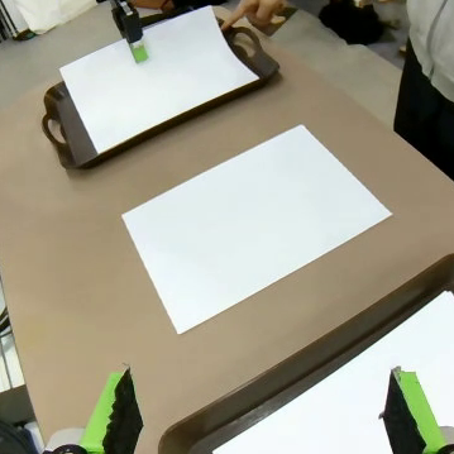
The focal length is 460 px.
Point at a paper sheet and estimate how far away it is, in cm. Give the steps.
Location: (262, 214)
Edge pixels: (149, 275), (346, 168)
Span in the image = √((346 − 149)² + (275 − 168)²) = 224 px
Real span ≈ 29.4 cm
Depth = focal length × real span / span in the image = 460 × 29.4 / 224 = 60.4 cm
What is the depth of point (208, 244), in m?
0.564
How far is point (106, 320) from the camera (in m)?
0.522
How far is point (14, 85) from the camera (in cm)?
266.2
